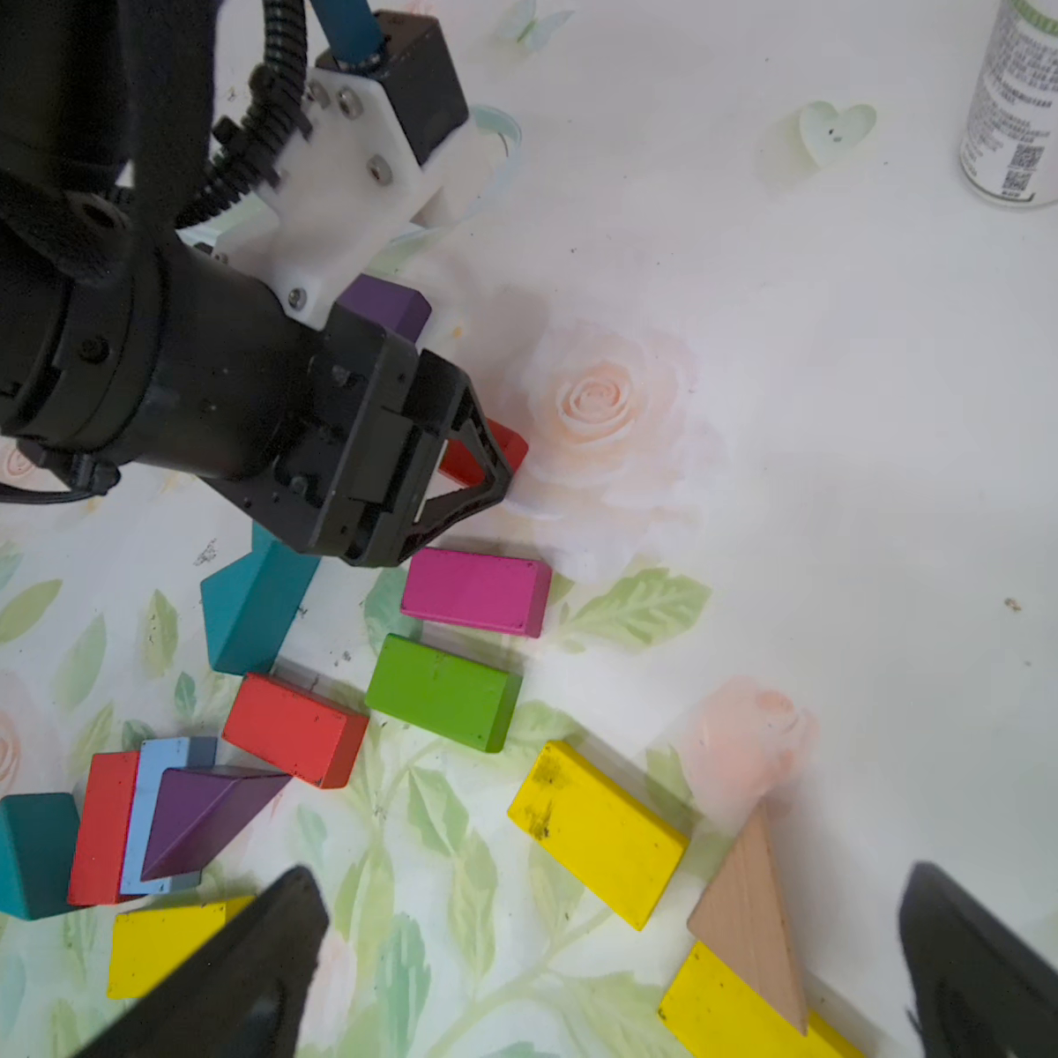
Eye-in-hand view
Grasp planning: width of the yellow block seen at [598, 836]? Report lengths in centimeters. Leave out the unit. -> 3.2
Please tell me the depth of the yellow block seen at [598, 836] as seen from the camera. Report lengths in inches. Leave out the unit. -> 8.1
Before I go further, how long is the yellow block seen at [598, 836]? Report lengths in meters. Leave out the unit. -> 0.059
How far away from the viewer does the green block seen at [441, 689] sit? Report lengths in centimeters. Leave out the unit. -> 23.6
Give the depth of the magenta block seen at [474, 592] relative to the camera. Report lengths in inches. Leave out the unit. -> 9.6
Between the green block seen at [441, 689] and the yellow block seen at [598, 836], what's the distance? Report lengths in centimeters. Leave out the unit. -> 8.1
